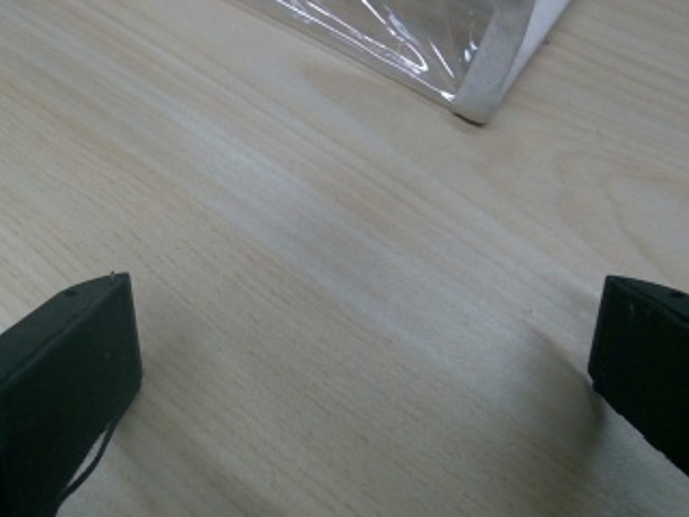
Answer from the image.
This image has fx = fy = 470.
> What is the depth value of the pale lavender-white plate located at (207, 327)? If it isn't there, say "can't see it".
can't see it
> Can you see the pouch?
Yes
